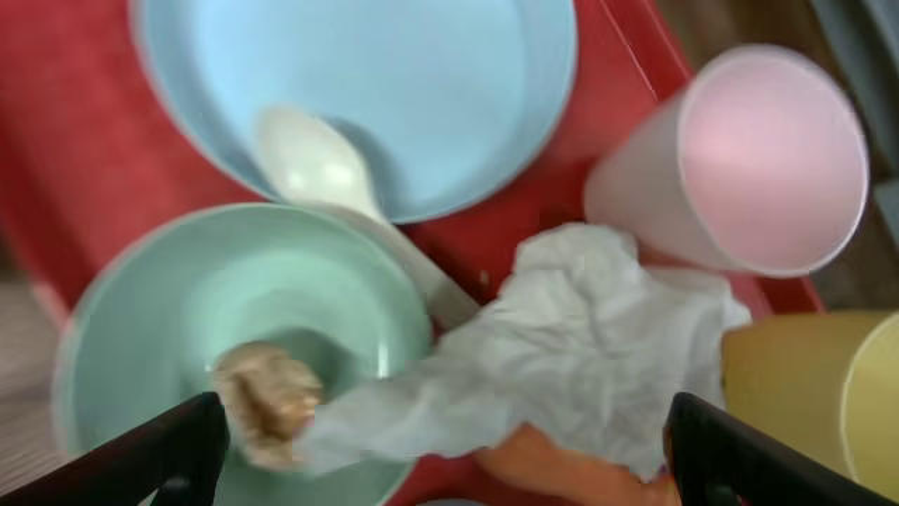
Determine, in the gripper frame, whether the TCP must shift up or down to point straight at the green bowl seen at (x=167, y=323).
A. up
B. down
B.
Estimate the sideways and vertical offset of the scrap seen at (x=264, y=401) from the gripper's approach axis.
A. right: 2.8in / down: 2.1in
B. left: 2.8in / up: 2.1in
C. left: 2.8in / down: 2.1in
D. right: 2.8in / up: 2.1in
C.
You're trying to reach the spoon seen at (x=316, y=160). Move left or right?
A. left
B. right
A.
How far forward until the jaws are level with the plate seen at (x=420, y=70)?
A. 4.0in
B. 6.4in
B.
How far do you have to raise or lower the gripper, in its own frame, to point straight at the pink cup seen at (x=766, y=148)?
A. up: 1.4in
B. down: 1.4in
A.
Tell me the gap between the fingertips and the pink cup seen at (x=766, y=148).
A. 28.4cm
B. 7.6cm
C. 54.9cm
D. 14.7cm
D.
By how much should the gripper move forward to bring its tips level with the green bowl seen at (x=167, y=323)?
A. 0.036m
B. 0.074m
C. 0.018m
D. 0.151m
B.
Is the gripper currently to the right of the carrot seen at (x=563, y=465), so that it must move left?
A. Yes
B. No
B.
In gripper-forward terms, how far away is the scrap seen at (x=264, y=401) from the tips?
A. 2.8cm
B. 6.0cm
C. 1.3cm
B.
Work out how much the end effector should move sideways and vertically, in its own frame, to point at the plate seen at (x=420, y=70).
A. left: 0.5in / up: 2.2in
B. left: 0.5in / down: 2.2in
A.
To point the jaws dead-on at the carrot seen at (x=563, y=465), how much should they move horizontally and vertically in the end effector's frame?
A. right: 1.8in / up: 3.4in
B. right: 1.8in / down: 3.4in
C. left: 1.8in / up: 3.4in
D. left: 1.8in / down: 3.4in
B.
